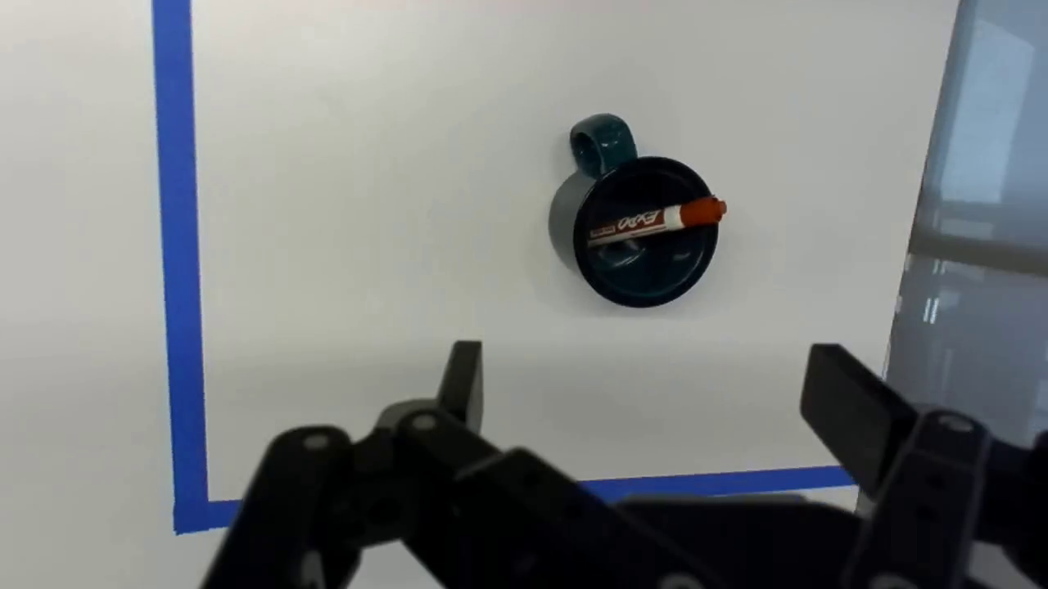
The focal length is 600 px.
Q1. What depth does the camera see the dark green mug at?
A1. 390 mm.

